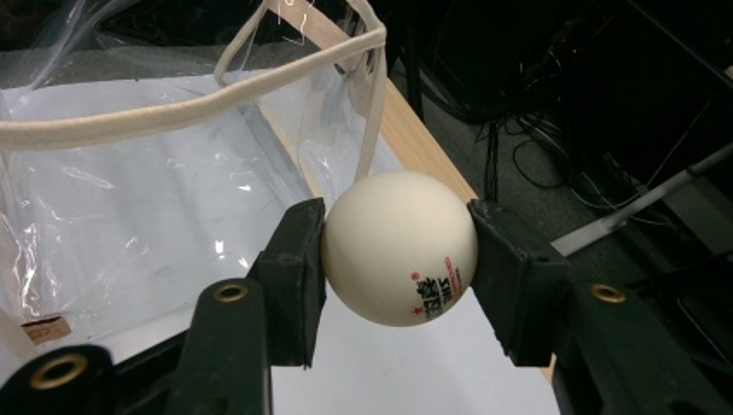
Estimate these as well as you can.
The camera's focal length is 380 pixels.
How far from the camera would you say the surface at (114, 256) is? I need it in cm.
29.9 centimeters
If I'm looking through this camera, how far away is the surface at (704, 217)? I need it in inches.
47.9 inches
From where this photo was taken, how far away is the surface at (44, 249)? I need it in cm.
28.7 centimeters
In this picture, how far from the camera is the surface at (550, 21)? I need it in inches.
50.3 inches
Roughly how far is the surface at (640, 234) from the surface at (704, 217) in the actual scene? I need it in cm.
32.8 centimeters
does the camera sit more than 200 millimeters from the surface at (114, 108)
Yes
